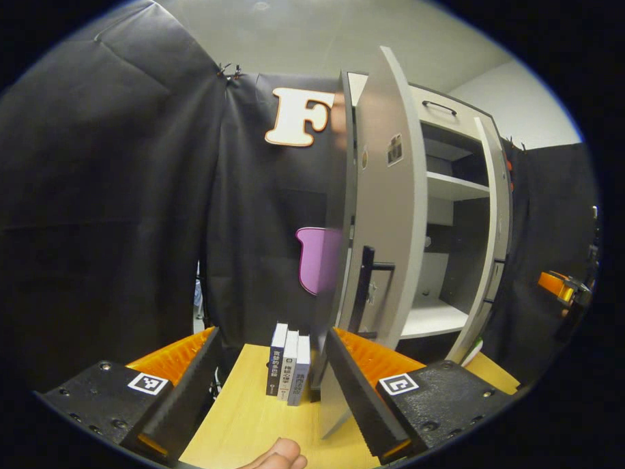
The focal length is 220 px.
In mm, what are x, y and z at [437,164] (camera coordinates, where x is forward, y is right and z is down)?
(719, 506, -303)

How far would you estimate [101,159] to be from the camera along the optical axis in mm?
216

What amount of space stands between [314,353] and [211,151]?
2.615 ft

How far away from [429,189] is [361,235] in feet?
1.284

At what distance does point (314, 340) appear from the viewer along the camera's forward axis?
579 millimetres

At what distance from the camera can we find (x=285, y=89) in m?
0.697

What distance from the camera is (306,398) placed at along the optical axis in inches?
20.50

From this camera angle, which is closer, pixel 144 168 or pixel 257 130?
pixel 144 168

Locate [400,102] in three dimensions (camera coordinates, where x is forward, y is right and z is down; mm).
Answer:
(185, 106, -162)

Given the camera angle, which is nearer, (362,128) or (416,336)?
(362,128)

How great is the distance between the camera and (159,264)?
0.420 metres

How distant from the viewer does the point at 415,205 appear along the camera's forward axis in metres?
0.184

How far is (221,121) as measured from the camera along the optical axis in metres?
0.671

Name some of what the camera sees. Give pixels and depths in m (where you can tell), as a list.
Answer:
- cabinet shelves (454, 187): 0.517 m
- wooden table (249, 423)
- black handle (366, 278): 0.210 m

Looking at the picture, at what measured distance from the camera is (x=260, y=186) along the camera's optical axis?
29.91 inches

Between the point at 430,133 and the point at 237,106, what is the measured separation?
0.716 metres

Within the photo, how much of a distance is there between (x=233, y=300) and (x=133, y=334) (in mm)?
473

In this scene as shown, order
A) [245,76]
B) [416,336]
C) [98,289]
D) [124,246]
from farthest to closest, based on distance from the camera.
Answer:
[245,76] > [416,336] > [124,246] > [98,289]
